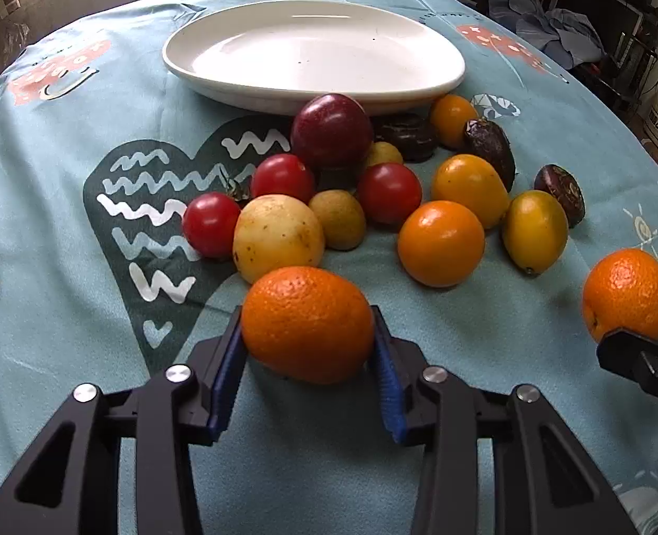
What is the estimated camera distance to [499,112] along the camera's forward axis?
224mm

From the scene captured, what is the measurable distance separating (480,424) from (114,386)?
0.132m

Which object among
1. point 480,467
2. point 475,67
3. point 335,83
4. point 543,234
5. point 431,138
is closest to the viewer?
point 480,467

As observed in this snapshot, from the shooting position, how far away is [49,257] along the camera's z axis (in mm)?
127

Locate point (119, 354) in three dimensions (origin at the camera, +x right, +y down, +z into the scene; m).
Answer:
(-0.088, 0.040, 0.113)

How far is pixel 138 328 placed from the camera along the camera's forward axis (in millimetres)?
120

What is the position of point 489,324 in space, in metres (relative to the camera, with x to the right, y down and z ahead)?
(0.075, 0.028, 0.136)

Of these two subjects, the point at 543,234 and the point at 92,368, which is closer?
the point at 92,368

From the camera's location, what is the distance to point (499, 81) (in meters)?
0.249

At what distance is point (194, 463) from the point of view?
9.7 cm

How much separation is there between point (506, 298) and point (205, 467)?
0.151 meters

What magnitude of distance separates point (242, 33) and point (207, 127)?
6.30 inches

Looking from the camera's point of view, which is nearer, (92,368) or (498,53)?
(92,368)

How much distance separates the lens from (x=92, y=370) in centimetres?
10.7

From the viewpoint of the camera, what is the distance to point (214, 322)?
0.414ft

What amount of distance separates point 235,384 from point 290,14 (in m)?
0.368

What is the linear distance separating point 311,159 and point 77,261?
133 millimetres

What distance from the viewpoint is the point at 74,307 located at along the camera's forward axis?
0.388 ft

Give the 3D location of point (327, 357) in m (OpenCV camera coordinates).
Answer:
(0.000, 0.027, 0.095)

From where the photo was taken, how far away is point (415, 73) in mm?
239

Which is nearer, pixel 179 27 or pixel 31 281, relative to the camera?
pixel 31 281

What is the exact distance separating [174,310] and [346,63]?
24.0 centimetres

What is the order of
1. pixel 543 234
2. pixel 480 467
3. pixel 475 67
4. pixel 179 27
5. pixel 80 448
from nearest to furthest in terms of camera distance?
1. pixel 80 448
2. pixel 480 467
3. pixel 543 234
4. pixel 475 67
5. pixel 179 27
